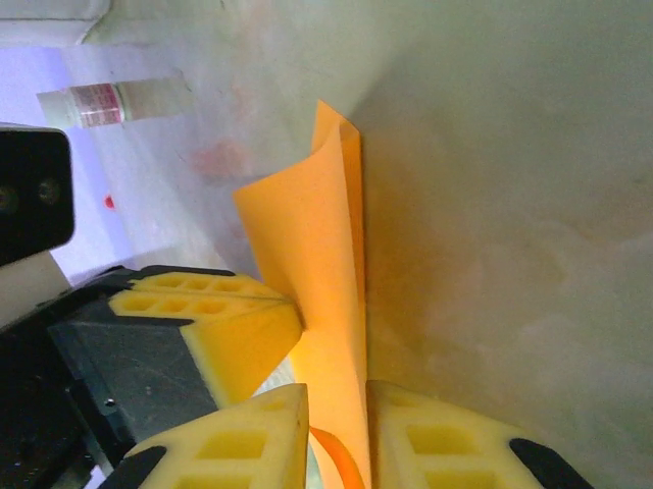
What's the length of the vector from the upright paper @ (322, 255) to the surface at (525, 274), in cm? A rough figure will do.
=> roughly 6 centimeters
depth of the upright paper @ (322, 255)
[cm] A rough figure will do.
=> roughly 11 centimeters
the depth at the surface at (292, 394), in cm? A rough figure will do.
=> roughly 8 centimeters
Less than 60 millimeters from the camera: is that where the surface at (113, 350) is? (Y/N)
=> N
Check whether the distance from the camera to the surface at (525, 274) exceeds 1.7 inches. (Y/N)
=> Y
